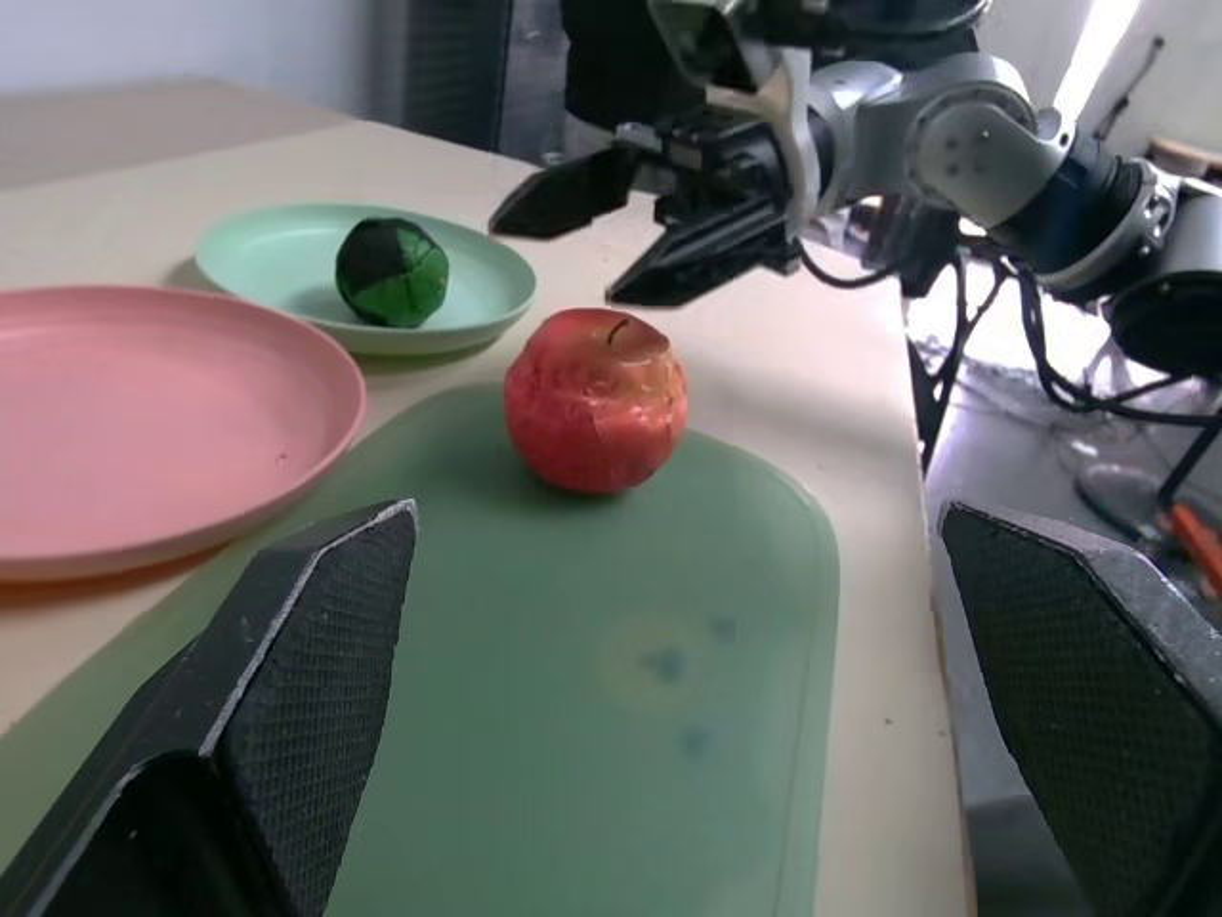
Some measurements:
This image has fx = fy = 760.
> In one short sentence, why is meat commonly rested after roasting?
Resting helps the meat retain its juices when it is sliced.
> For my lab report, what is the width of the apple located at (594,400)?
Roughly 7.3 cm.
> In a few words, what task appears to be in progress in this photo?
Apparently robotic sorting of tabletop objects
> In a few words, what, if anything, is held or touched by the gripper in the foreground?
Nothing; its jaws are empty
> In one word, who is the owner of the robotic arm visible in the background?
Unknown
